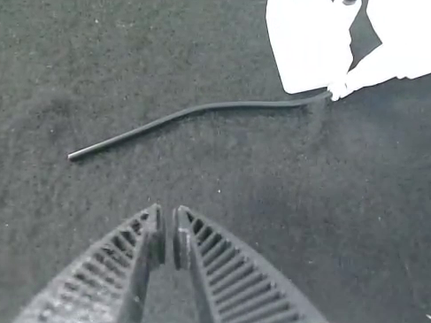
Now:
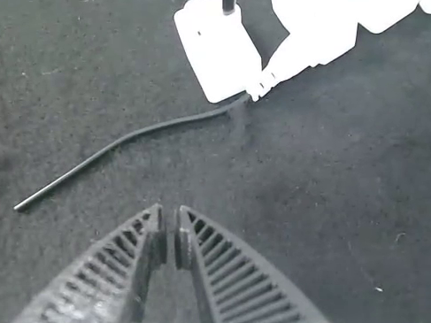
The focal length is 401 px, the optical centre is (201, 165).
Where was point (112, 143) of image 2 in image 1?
[179, 112]
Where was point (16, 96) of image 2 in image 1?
[85, 42]
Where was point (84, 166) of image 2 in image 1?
[147, 129]
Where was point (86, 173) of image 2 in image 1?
[146, 136]
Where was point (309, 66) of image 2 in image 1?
[395, 77]
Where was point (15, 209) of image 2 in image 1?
[68, 157]
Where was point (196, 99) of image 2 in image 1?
[272, 86]
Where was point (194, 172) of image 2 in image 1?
[258, 159]
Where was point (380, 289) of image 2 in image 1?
[430, 317]
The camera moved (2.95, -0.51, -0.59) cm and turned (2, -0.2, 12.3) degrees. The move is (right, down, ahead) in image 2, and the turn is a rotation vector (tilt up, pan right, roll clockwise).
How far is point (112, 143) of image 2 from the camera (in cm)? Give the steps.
Match in image 1: (179, 112)
Lens distortion: small
Corrected for the turn = (179, 112) rotated by (-2, 0.2, -12.3) degrees = (171, 132)
Parallax in x = 171 − 112 = 59 px
Pixels from centre = 171 − 201 = -30 px
Depth = (focal length × move right − pixels from centre × move ahead) / parallax = (401 × 2.95 − (-30) × (-0.59)) / 59 = (1182.95 − 17.7) / 59 = 1165.25 / 59 = 19.8 cm
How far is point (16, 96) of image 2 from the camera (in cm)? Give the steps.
Match in image 1: (85, 42)
Lens distortion: small
Corrected for the turn = (85, 42) rotated by (-2, 0.2, -12.3) degrees = (66, 84)
Parallax in x = 66 − 16 = 50 px
Pixels from centre = 66 − 201 = -135 px
Depth = (focal length × move right − pixels from centre × move ahead) / parallax = (401 × 2.95 − (-135) × (-0.59)) / 50 = (1182.95 − 79.65) / 50 = 1103.3 / 50 = 22.1 cm
